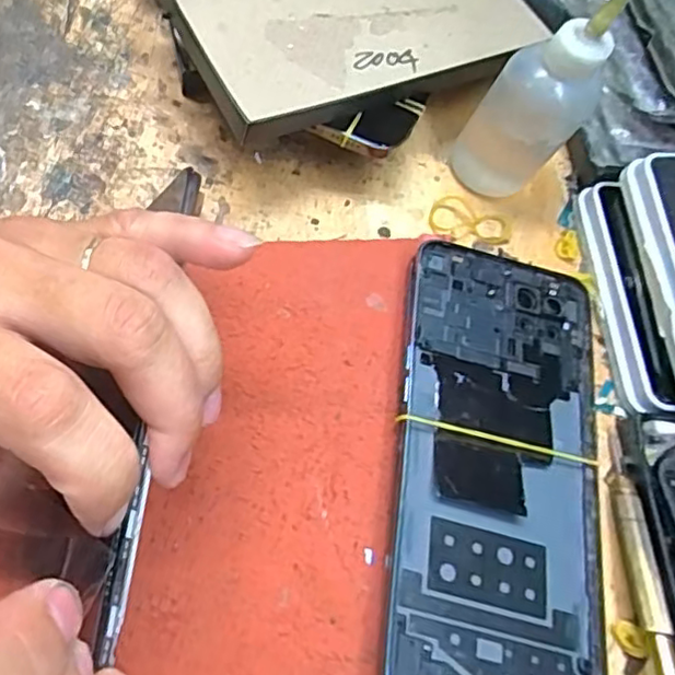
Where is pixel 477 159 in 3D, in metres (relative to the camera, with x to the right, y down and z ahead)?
(0.062, -0.083, 0.315)

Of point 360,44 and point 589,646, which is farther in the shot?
point 360,44

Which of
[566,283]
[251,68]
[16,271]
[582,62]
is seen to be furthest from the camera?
[566,283]

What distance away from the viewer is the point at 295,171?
299mm

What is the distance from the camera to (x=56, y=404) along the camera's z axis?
14.1 centimetres

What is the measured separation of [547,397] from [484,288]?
1.81 inches

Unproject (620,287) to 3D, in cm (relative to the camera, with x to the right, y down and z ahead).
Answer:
(11.0, -2.4, 29.9)

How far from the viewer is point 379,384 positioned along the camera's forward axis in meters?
0.27

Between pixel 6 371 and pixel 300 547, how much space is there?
138 millimetres

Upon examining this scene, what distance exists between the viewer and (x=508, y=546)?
0.856 feet

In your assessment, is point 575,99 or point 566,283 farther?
point 566,283

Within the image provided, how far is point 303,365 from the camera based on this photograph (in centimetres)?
26.7

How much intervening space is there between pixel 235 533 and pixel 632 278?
0.18m

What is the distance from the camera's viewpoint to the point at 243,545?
0.24 metres

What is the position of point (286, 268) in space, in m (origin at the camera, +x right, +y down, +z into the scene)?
(-0.023, -0.029, 0.278)

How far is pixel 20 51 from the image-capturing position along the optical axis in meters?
0.28

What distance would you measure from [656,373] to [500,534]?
8.9cm

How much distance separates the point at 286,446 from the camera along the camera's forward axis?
0.844 ft

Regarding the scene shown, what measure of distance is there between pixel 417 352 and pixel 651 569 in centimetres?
10.1

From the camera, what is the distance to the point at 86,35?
11.50 inches

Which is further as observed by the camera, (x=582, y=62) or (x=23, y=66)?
(x=23, y=66)

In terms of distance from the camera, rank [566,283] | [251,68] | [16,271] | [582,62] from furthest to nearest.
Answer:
[566,283]
[251,68]
[582,62]
[16,271]

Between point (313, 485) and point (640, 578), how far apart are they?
4.37 inches
